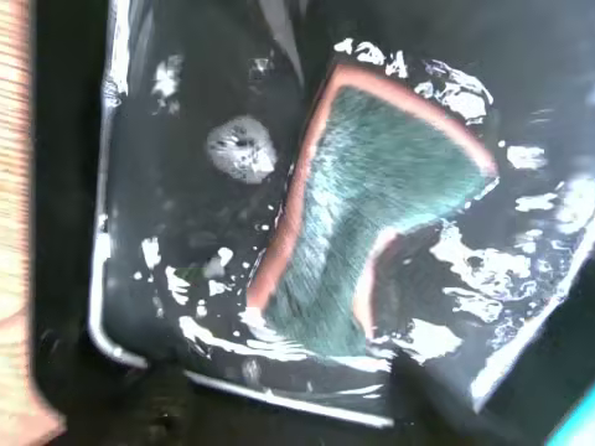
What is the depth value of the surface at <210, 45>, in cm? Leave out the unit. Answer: 12.5
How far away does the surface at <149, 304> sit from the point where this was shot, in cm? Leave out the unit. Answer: 16.9
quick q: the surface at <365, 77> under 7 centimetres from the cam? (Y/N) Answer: N
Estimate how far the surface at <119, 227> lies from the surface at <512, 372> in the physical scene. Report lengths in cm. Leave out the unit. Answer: 16.8
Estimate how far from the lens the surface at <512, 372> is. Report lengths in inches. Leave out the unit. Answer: 6.5
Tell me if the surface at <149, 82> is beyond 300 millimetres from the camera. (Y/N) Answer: N
